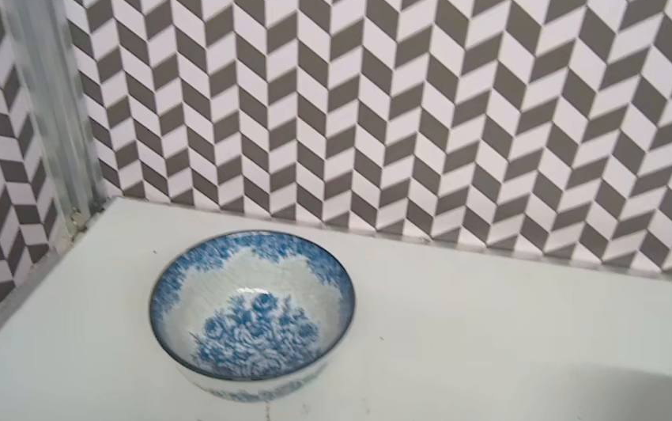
Am I right that the spot at (541,221) is closer to the camera than the blue-and-white bowl near (251,329), or not?
no
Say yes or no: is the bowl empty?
Yes, the bowl is empty.
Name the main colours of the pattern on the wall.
Grey and white.
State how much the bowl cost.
The photo can't show what the bowl cost, so I can't tell.
